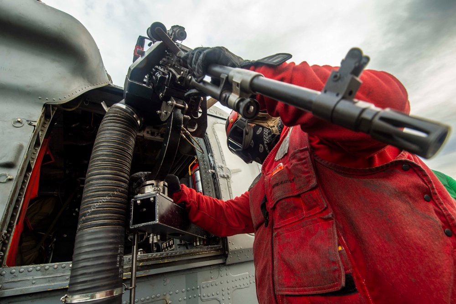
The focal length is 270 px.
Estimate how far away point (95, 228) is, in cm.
91.9
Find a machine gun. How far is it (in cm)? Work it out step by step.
Pixel: (250, 84)
Edges: (131, 68), (448, 129)
Size in the image = sqrt((448 - 131)**2 + (129 - 68)**2) = 323 px
True size ~ 77.8 cm
Depth = focal length * true size / size in the image = 270 * 77.8 / 323 = 65.0 cm
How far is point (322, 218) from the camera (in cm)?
83.1
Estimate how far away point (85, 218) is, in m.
0.935
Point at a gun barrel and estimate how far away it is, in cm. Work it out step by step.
Pixel: (350, 114)
Edges: (209, 68), (443, 143)
Size in the image = sqrt((443 - 209)**2 + (143 - 68)**2) = 246 px
True size ~ 44.8 cm
Depth = focal length * true size / size in the image = 270 * 44.8 / 246 = 49.2 cm
